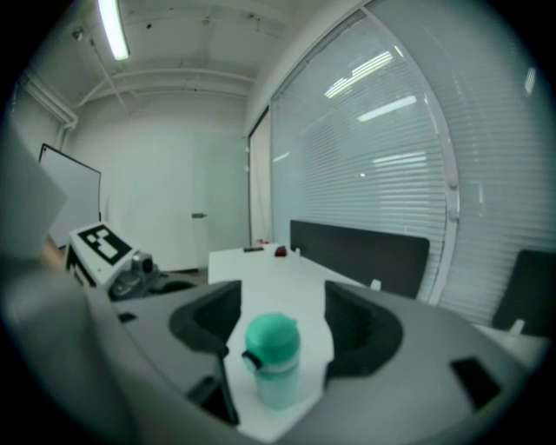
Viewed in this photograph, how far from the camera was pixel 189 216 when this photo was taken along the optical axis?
75.69 inches

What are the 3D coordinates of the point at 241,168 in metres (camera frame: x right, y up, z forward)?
(-0.655, 0.852, 2.062)

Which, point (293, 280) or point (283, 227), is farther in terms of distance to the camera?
point (283, 227)

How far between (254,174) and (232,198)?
626 mm

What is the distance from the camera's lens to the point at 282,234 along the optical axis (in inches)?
45.45

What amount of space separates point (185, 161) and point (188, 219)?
98.7 cm

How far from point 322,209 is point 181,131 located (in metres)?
2.660

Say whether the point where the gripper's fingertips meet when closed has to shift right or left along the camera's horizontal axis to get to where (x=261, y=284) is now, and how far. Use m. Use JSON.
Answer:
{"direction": "left", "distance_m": 0.076}

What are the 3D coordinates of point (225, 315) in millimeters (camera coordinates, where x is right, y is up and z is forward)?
(-34, -60, 67)

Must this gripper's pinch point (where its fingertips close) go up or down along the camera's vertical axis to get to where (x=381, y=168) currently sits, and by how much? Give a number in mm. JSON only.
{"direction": "up", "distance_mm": 256}

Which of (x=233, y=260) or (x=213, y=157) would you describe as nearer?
(x=233, y=260)

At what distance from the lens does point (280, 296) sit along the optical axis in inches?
18.67

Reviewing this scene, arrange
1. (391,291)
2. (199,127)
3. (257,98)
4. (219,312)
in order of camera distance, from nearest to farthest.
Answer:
(219,312), (391,291), (257,98), (199,127)

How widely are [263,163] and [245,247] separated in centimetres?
145.5

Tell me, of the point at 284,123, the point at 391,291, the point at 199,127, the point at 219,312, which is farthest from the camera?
the point at 199,127

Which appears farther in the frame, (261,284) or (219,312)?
(261,284)

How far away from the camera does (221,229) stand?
2.013 meters

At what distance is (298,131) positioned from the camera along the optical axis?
0.872 meters

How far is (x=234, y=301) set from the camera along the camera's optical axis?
0.081 m

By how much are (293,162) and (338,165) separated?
1.416 ft

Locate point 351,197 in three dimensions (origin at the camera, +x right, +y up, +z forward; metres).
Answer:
(0.335, 0.099, 0.565)

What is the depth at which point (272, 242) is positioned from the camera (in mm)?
1324

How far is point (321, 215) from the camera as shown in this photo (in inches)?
29.08

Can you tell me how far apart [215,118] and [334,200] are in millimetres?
2649

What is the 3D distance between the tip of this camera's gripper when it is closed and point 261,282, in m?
0.543

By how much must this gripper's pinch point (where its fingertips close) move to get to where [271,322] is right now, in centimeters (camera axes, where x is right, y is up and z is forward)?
(-0.2, -5.4, 0.8)

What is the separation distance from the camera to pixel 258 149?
78.94 inches
